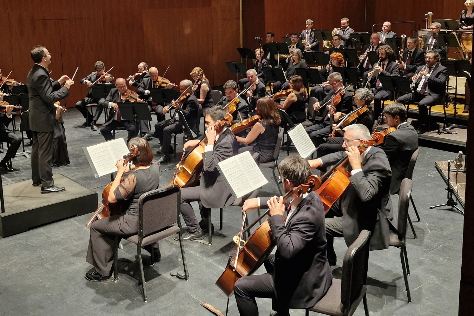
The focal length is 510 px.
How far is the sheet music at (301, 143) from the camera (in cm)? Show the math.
Edge pixels: (294, 127), (310, 155)
Physical size ~ 32.5 cm
Apparent size = sqrt((310 - 294)**2 + (155 - 127)**2) = 32 px
Distance from the camera = focal length * physical size / apparent size = 510 * 32.5 / 32 = 518.0 cm
